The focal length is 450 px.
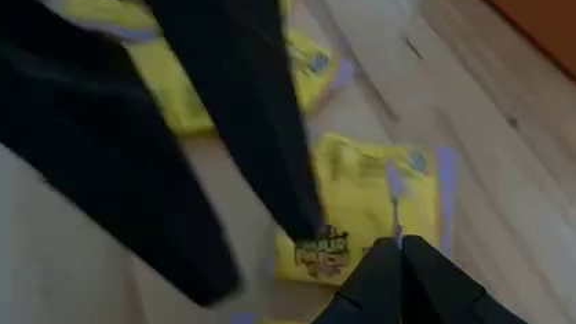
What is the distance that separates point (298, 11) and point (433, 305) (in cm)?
25.7

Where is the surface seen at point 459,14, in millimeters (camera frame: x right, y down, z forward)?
(117, -100, 295)

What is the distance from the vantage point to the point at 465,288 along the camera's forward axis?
71 mm

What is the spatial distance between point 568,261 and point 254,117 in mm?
190

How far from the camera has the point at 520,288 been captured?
18.5 cm

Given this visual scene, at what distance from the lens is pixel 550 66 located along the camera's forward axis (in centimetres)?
26.7

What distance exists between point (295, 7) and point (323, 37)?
3.3 cm

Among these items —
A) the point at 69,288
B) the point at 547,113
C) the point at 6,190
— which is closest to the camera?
the point at 69,288

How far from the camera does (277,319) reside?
18.0 cm

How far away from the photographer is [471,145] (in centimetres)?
23.1

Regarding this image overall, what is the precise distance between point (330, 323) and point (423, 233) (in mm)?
132

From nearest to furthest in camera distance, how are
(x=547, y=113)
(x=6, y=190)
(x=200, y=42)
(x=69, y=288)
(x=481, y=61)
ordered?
(x=200, y=42)
(x=69, y=288)
(x=6, y=190)
(x=547, y=113)
(x=481, y=61)

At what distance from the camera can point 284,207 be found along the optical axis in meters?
0.071

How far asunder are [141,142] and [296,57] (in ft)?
0.574

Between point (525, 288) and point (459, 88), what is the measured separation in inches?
4.79

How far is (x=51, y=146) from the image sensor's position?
7.7 centimetres

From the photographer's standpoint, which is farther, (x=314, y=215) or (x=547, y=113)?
(x=547, y=113)

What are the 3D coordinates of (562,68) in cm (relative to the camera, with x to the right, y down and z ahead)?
(17.4, -6.0, 26.5)

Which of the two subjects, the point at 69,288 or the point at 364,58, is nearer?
the point at 69,288

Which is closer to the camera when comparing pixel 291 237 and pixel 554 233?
pixel 291 237

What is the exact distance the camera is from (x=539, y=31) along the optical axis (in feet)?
0.872

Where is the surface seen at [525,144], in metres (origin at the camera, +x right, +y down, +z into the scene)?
(0.130, -0.010, 0.232)

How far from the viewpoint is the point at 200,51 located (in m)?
0.069
